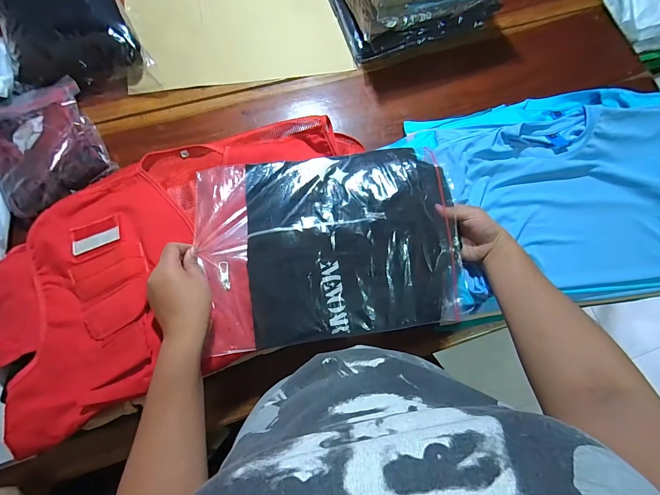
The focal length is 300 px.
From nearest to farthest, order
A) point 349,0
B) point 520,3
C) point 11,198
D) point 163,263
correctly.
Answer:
point 163,263 → point 11,198 → point 349,0 → point 520,3

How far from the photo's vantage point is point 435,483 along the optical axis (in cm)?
15.0

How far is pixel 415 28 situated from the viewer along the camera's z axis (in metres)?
0.576

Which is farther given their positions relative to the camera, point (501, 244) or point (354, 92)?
point (354, 92)

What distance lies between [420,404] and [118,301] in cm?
42.3

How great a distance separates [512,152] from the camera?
1.728 ft

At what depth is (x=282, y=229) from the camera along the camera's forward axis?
0.442 m

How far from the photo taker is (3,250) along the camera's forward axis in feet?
1.584

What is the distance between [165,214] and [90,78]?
1.105ft

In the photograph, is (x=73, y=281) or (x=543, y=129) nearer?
(x=73, y=281)

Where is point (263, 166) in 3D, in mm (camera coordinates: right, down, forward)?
(-105, -130, 486)

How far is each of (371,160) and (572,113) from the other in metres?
0.380

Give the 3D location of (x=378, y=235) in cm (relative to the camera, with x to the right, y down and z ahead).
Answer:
(7.1, -1.8, 44.3)

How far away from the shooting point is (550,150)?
1.720ft

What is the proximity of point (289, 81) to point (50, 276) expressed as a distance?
1.719 feet

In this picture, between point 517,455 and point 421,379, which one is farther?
point 421,379

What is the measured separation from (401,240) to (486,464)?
31.4 centimetres

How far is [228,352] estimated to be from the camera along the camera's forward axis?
41.7cm

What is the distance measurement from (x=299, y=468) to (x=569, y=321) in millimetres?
328

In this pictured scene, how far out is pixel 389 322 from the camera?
0.445 m

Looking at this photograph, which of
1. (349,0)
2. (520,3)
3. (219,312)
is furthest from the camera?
(520,3)

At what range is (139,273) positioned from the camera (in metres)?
0.445

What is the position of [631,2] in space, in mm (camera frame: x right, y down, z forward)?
(745, -607, 753)
